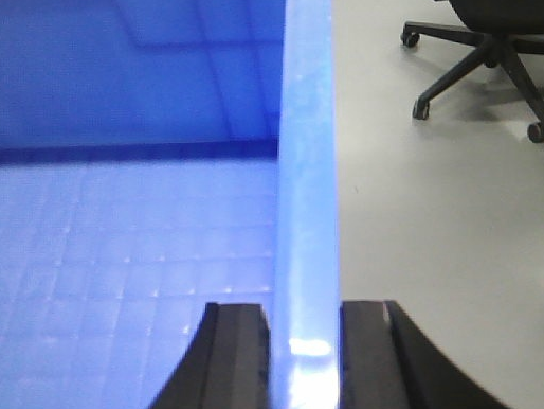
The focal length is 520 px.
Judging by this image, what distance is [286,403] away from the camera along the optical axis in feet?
0.322

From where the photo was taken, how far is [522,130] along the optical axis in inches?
60.67

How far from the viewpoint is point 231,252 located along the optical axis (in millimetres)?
302

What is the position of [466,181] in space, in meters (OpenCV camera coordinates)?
(0.565, -0.066, 1.503)

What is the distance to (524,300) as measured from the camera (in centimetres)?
127.5

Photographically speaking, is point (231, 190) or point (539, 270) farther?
point (539, 270)

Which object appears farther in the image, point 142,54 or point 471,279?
point 471,279

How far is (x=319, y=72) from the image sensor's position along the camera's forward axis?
0.530ft

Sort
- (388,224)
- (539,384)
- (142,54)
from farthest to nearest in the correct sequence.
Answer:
1. (388,224)
2. (539,384)
3. (142,54)

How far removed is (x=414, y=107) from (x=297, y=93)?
1.608 m

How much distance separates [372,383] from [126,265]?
24.0cm

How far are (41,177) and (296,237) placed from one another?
0.883 feet

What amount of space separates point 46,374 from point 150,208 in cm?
10.4

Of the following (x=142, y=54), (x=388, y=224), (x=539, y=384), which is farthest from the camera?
(x=388, y=224)

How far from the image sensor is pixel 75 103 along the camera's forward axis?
312 mm

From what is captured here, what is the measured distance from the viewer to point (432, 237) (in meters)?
1.403

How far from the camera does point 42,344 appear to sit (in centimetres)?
28.5

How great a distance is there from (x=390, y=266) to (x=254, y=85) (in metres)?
1.155

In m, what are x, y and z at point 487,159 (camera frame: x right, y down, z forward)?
(0.638, -0.133, 1.528)

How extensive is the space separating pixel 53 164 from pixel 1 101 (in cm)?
4.6

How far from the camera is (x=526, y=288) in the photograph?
1.290 metres

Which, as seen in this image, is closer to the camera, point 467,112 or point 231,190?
point 231,190

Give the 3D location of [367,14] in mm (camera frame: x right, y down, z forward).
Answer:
(375, -745, 2027)
